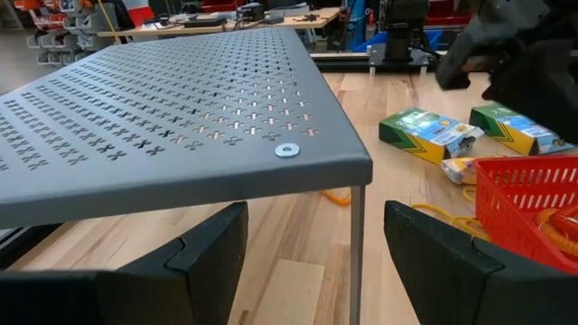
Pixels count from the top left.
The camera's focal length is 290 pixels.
the surface at (88, 143) camera distance (centimeters) = 13.3
the surface at (286, 159) camera distance (centimeters) = 10.5
the surface at (522, 144) camera distance (centimeters) = 34.9
the surface at (7, 214) camera distance (centimeters) = 10.3
the surface at (303, 190) camera distance (centimeters) = 10.6
the surface at (402, 167) camera distance (centimeters) = 35.4
the surface at (489, 199) distance to camera (centimeters) = 23.4
dist the surface at (286, 159) to the surface at (489, 199) (centimeters) = 20.9
